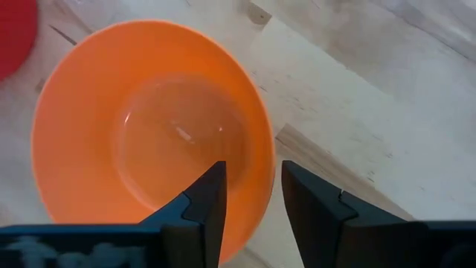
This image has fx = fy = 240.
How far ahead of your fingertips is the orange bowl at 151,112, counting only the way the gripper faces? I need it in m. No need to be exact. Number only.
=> 0.05
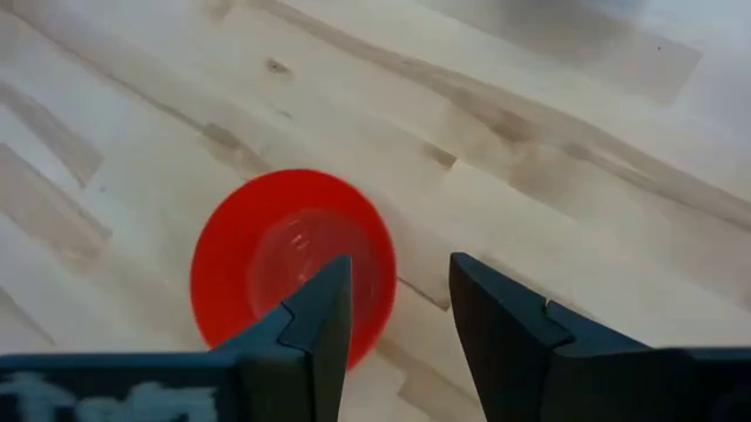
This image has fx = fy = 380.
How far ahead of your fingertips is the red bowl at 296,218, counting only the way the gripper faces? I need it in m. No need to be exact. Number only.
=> 0.13
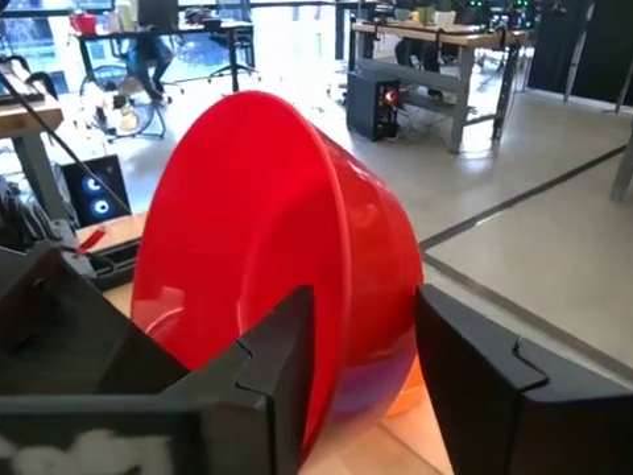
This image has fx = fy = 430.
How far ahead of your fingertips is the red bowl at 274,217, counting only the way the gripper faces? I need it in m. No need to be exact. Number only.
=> 0.08
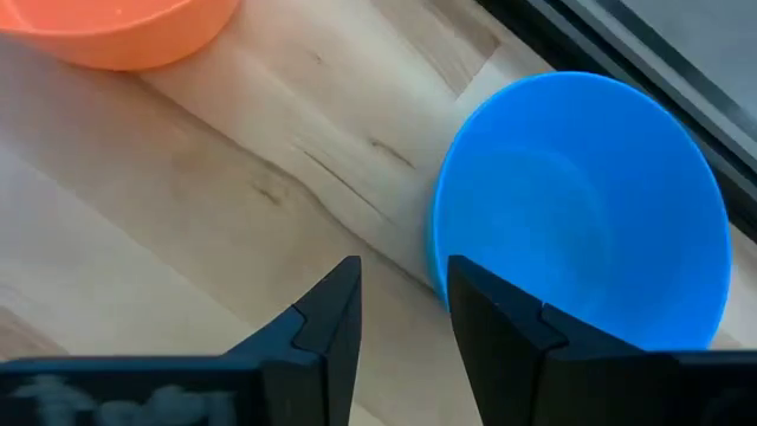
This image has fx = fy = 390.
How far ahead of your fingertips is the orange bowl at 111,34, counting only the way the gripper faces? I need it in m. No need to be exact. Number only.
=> 0.03
